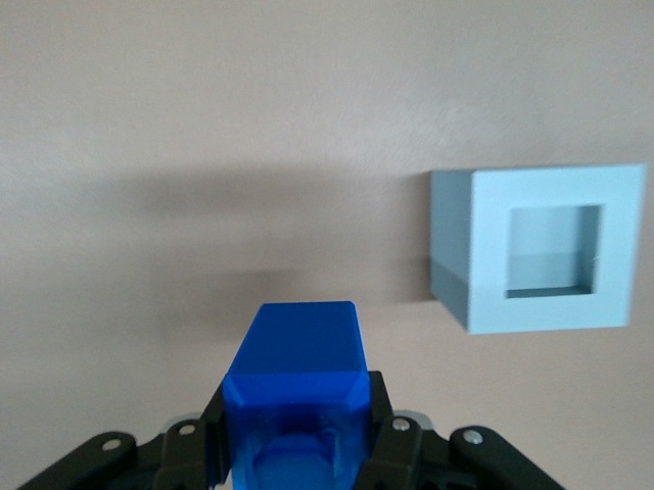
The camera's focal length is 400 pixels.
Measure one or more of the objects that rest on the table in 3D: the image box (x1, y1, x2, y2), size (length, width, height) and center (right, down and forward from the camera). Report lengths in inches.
light blue square block: [430, 164, 647, 334]; [3.8, 3.5, 3.2]; [4.7, -0.2, 9.9] in

